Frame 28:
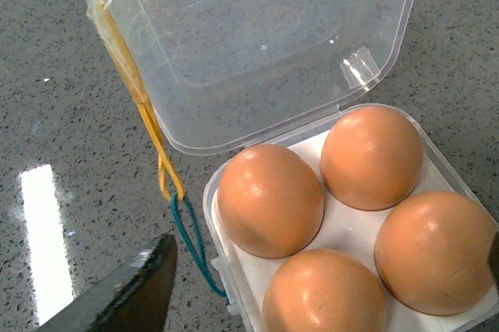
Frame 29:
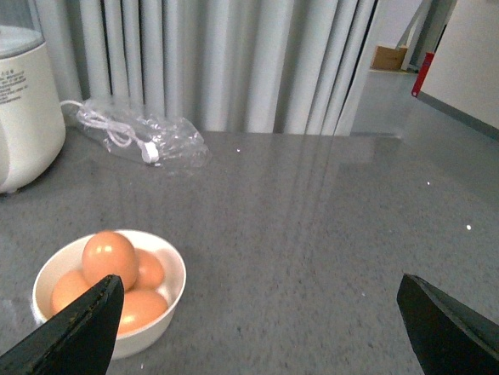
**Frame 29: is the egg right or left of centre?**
Left

